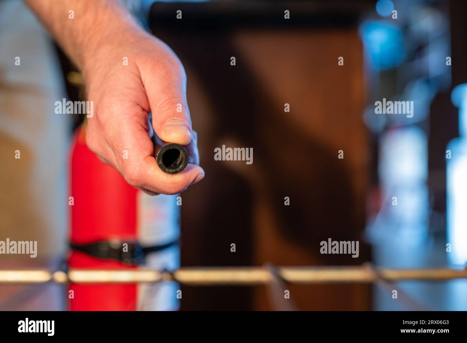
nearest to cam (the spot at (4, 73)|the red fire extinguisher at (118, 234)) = the red fire extinguisher at (118, 234)
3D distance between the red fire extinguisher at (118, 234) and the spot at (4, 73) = 36.6cm
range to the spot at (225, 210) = 70.6cm
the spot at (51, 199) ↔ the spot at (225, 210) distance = 32.4cm
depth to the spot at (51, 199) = 75.9cm
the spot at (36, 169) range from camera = 73.2cm
